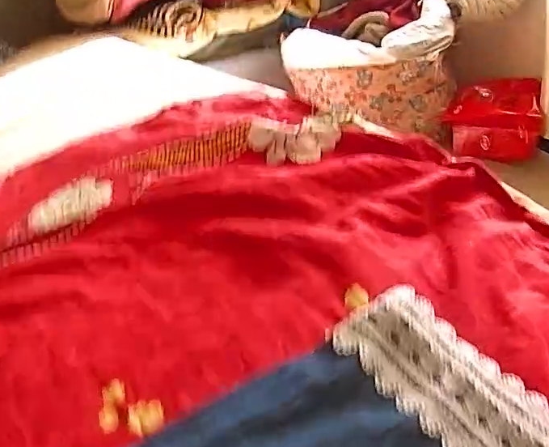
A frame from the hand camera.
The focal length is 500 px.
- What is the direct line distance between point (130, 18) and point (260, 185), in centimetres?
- 133.2 cm
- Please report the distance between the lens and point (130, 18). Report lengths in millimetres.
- 1522 mm
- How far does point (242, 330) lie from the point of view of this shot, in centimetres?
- 33.7 cm
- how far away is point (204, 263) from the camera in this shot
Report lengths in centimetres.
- 40.9 cm
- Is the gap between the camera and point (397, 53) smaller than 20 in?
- No
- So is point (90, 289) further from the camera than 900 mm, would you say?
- No
